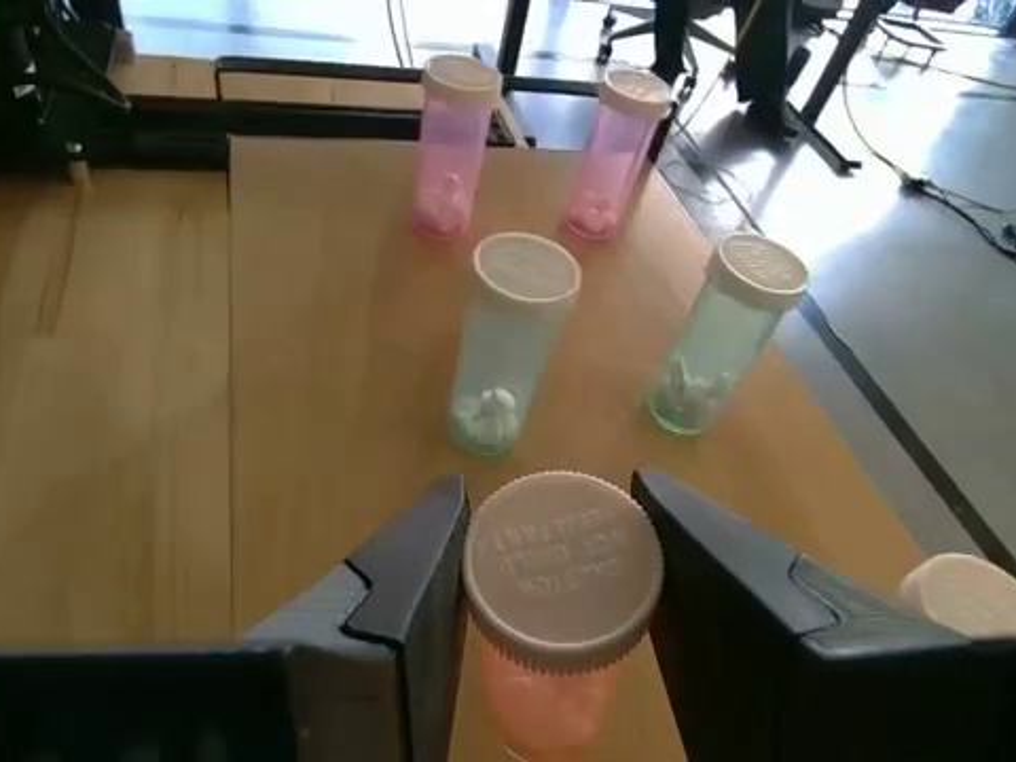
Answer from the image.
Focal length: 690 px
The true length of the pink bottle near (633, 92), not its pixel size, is 2.6 inches.
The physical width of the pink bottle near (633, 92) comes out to 0.9 inches.
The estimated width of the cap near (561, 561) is 1.0 inches.
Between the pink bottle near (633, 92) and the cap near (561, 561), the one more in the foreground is the cap.
